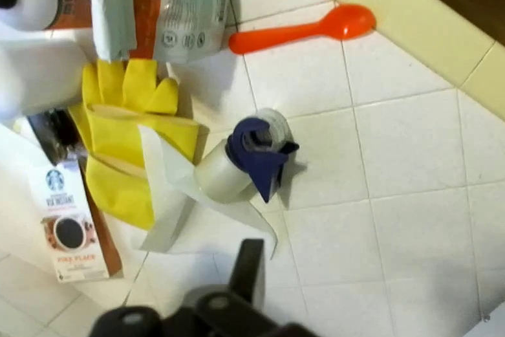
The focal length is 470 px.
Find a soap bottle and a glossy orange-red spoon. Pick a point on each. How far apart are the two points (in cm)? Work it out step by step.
Soap bottle: at (15, 79), depth ≈ 44.9 cm
Glossy orange-red spoon: at (348, 21), depth ≈ 47.3 cm
Offset across the image ≈ 32.4 cm
Depth offset = 47.3 − 44.9 = 2.4 cm
Total distance = √(offset across the image² + depth offset²) = √(32.4² + 2.4²) = 32.5 cm
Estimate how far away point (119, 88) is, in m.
0.52
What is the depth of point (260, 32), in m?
0.50
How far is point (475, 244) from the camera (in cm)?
54.8
